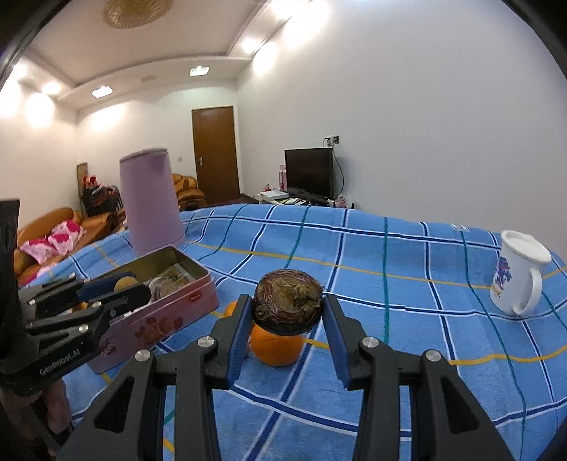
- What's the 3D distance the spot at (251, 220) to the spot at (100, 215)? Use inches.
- 149.8 in
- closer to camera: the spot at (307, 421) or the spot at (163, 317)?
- The spot at (307, 421)
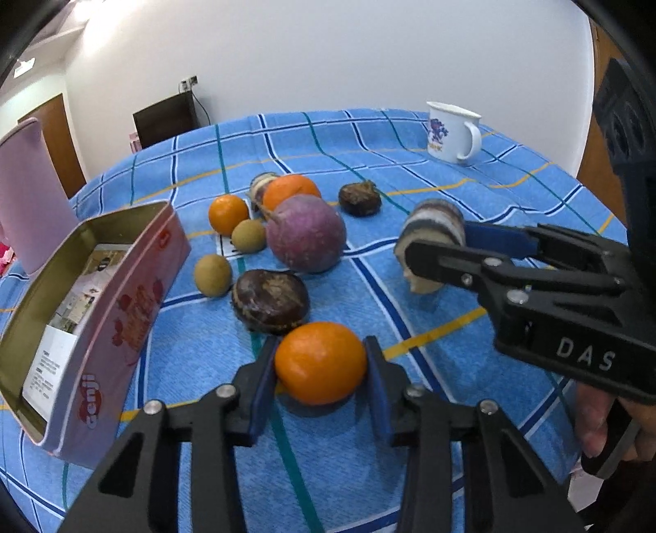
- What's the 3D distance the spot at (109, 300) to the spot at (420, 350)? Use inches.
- 6.8 in
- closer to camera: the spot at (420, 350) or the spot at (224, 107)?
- The spot at (420, 350)
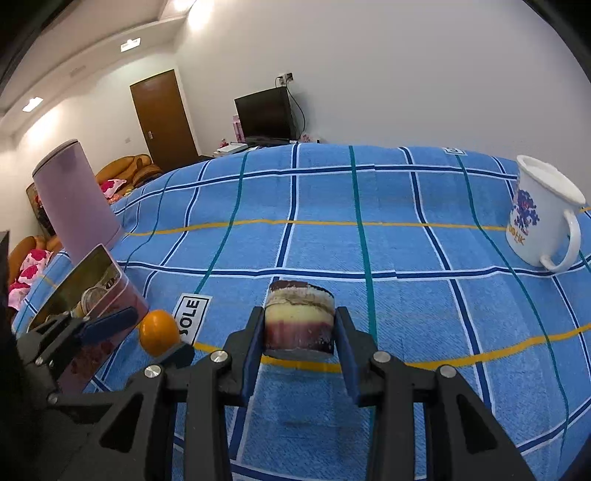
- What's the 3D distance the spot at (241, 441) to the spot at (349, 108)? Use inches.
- 60.8 in
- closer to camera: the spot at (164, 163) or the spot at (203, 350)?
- The spot at (203, 350)
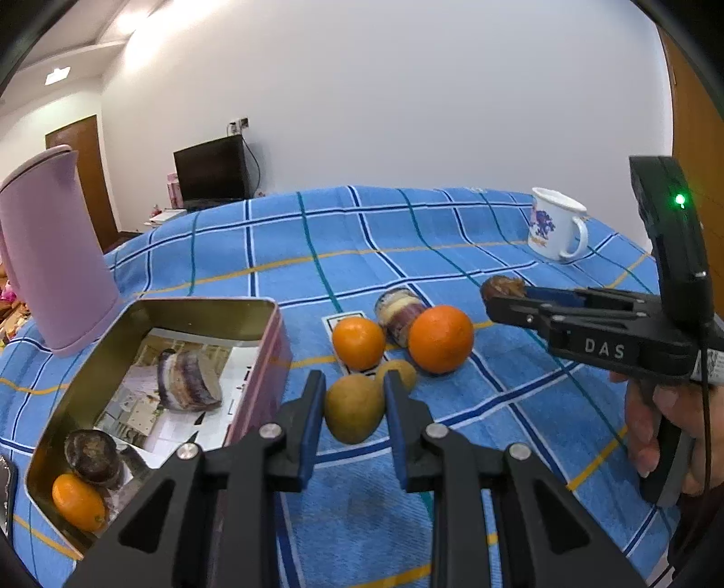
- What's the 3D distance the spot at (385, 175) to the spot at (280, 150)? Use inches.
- 26.6 in
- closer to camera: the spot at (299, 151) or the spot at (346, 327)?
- The spot at (346, 327)
